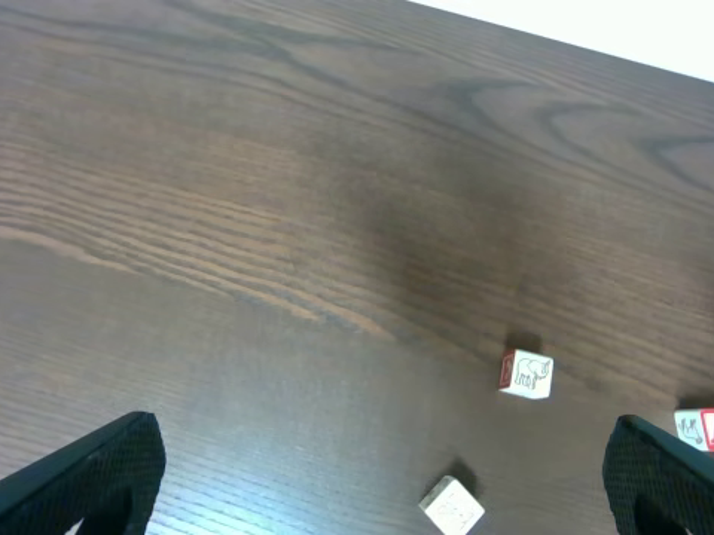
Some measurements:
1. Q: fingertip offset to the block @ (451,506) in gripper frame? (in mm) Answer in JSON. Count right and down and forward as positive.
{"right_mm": 50, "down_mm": 219, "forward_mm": 153}
